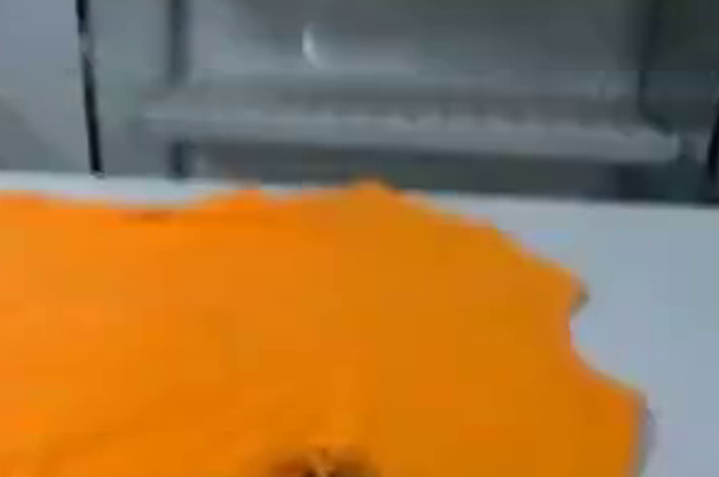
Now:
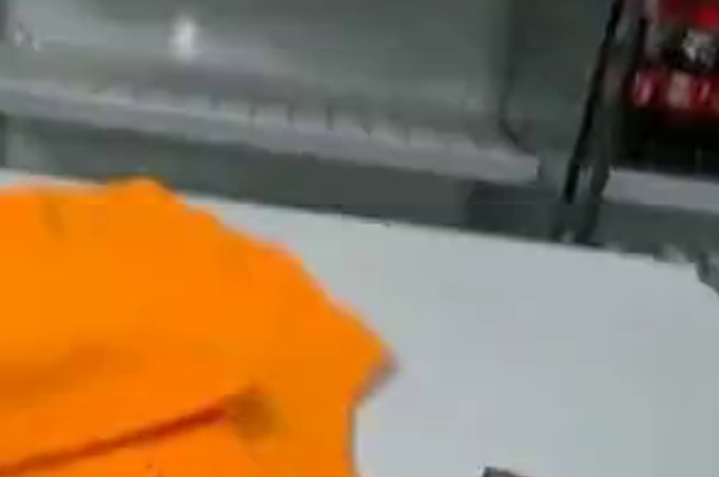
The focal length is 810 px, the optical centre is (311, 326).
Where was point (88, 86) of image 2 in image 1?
[270, 111]
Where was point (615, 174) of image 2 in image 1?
out of view
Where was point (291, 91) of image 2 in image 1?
[442, 97]
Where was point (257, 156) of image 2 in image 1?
[412, 158]
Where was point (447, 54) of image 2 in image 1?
[584, 48]
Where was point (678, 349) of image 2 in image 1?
out of view
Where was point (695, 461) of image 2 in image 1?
out of view
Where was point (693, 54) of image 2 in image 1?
out of view
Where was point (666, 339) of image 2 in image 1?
out of view
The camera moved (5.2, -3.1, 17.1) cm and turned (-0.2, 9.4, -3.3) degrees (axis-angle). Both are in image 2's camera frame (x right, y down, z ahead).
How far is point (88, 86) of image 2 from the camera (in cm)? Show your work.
Same point in image 1: (270, 111)
Lens distortion: small
With the camera's turn undone = (270, 111) rotated by (0.2, -9.4, 3.3) degrees = (147, 98)
Parallax in x = 147 - 88 = 59 px
Pixels from centre = 147 - 311 = -164 px
Depth = (focal length × move right - pixels from centre × move ahead) / parallax = (810 × 5.2 - (-164) × 17.1) / 59 = (4212 - (-2804.4)) / 59 = 7016.4 / 59 = 118.9 cm
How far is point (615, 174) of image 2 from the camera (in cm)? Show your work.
Same point in image 1: out of view, so can't triangulate
Depth by eye ≈ 113.4 cm
